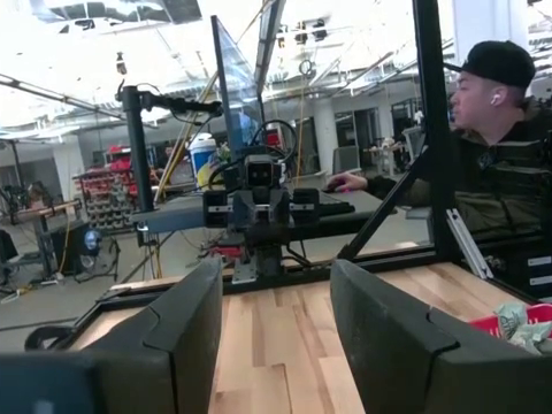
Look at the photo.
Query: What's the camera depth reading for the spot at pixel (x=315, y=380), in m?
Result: 0.37 m
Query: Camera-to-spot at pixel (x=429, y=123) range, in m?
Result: 0.67 m
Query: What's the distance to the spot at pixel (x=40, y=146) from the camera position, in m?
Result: 3.58 m
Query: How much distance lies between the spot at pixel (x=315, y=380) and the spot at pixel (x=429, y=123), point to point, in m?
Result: 0.50 m
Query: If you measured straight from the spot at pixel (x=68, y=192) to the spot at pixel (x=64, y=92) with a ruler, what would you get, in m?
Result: 1.03 m
